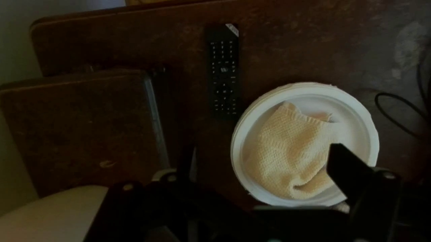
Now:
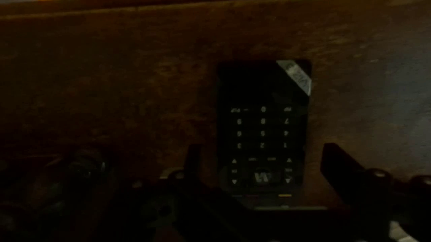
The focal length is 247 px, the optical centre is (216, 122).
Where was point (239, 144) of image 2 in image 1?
[214, 56]
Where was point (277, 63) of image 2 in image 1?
[225, 25]
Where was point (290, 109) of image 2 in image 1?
[231, 42]
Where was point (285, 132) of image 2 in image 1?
[230, 51]
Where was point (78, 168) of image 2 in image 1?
[157, 67]
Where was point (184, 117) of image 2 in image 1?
[194, 49]
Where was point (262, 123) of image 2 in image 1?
[222, 48]
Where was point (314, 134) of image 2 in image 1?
[247, 55]
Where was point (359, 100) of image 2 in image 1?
[264, 39]
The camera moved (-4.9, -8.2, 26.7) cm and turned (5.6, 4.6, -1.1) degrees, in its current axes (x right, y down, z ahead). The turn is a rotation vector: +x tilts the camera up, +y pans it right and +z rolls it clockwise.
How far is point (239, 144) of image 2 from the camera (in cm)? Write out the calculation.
Same point in image 1: (214, 56)
Lens distortion: small
Corrected for the turn = (214, 56) rotated by (-5.6, -4.6, 1.1) degrees = (195, 81)
Shift in y = 81 - 144 = -63 px
Pixels from centre = 81 - 122 = -41 px
Depth = (focal length * move down - pixels from centre * move ahead) / shift = (247 * (-8.2) - (-41) * 26.7) / (-63) = (-2025.4 - (-1094.7)) / (-63) = -930.7 / (-63) = 14.8 cm
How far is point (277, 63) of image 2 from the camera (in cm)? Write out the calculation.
Same point in image 1: (225, 25)
Lens distortion: small
Corrected for the turn = (225, 25) rotated by (-5.6, -4.6, 1.1) degrees = (207, 52)
Shift in x = 207 - 277 = -70 px
Pixels from centre = 207 - 216 = -9 px
Depth = (focal length * move right - pixels from centre * move ahead) / shift = (247 * (-4.9) - (-9) * 26.7) / (-70) = (-1210.3 - (-240.3)) / (-70) = -970 / (-70) = 13.9 cm
